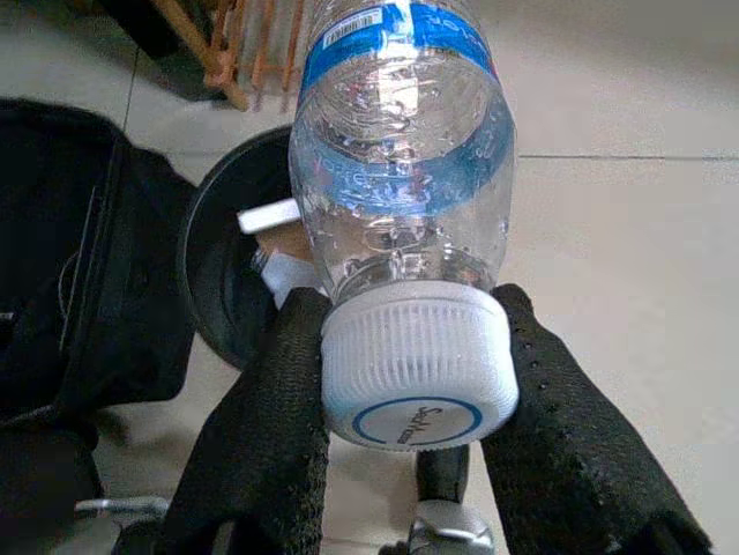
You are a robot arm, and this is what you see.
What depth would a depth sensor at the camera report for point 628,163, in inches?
24.6
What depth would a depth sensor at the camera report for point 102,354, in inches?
19.0
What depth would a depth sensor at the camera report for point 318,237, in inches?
4.2
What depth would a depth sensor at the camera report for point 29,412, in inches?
17.4
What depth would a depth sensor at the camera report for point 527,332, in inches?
3.1
